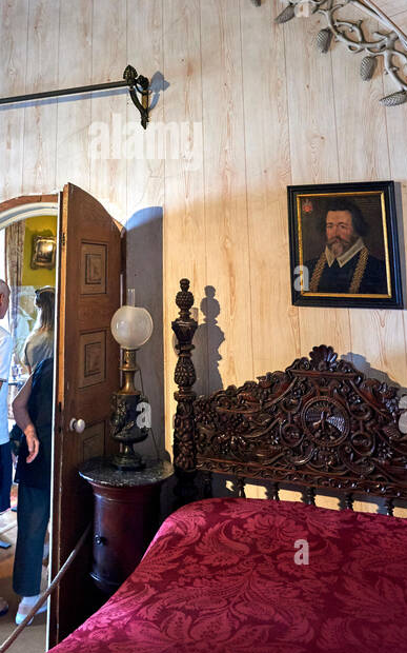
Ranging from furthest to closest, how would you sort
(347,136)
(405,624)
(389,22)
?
(347,136)
(389,22)
(405,624)

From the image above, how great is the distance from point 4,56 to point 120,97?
3.78 feet

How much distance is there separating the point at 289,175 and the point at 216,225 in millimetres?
572

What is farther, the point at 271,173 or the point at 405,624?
the point at 271,173

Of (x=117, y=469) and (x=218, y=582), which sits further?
(x=117, y=469)

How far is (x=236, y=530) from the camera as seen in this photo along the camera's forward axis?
2.85 metres

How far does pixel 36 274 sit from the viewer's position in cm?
699

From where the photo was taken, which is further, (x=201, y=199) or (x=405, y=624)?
(x=201, y=199)

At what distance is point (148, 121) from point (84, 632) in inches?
114

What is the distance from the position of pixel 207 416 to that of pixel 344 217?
142 cm

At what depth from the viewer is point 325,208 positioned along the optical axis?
3.40m

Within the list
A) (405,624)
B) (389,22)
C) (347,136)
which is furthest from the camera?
(347,136)

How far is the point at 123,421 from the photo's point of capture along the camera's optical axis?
3572mm

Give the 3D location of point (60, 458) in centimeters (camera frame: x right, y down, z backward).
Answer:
(-81, 69, -333)

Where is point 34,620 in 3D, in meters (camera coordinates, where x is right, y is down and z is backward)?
(-1.12, 1.81, -4.09)

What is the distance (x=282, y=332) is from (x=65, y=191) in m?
1.56

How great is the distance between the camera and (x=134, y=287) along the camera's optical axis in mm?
3909

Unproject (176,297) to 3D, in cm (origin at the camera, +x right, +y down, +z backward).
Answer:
(-18, -22, -369)

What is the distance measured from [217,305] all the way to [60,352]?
3.44 ft

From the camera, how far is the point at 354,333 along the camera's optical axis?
3456mm

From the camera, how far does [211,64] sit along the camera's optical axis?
3.57 m

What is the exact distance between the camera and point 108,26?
3768 millimetres

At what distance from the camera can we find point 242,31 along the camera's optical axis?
3.48m
